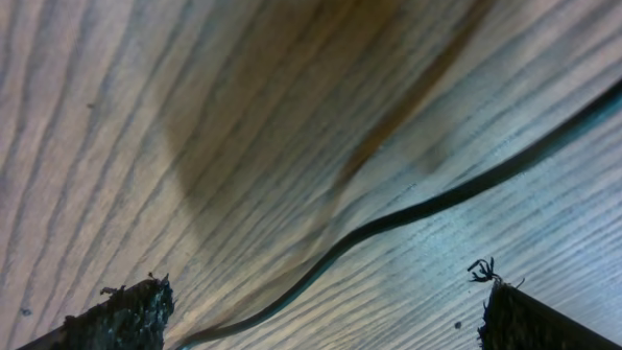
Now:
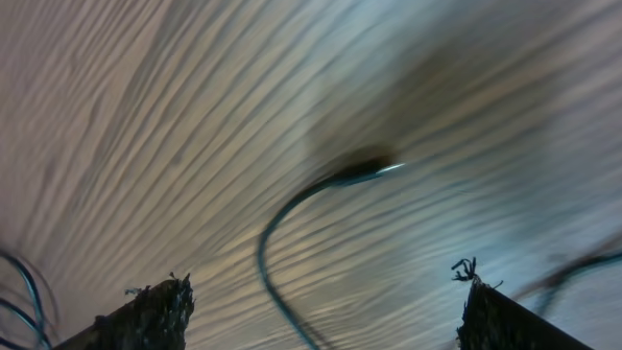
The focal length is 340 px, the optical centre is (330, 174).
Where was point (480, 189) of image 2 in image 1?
[364, 285]
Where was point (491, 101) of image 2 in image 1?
[346, 207]
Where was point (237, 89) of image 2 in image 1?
[58, 236]
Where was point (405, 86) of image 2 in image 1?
[247, 206]
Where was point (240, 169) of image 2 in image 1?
hidden
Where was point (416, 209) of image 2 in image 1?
[306, 311]
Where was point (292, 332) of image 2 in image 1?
out of view
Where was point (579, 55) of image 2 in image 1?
[424, 151]
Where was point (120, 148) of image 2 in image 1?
out of view
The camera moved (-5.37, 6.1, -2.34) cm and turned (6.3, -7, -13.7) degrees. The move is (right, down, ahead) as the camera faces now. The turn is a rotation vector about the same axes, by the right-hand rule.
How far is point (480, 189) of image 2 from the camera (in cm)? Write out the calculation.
In image 1: (364, 285)
Lens distortion: small
With the camera's turn undone = (364, 285) rotated by (-6.3, 7, 13.7) degrees = (375, 340)
Shift in y = 340 - 189 = 151 px
Pixels from centre = 340 - 174 = 166 px
Depth = (focal length · move down - pixels from centre · move ahead) / shift = (340 · 6.1 - 166 · (-2.34)) / 151 = (2074 - (-388.44)) / 151 = 2462.44 / 151 = 16.3 cm
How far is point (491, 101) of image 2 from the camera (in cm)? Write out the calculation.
In image 1: (346, 207)
Lens distortion: small
With the camera's turn undone = (346, 207) rotated by (-6.3, 7, 13.7) degrees = (375, 254)
Shift in y = 254 - 101 = 153 px
Pixels from centre = 254 - 174 = 80 px
Depth = (focal length · move down - pixels from centre · move ahead) / shift = (340 · 6.1 - 80 · (-2.34)) / 153 = (2074 - (-187.2)) / 153 = 2261.2 / 153 = 14.8 cm
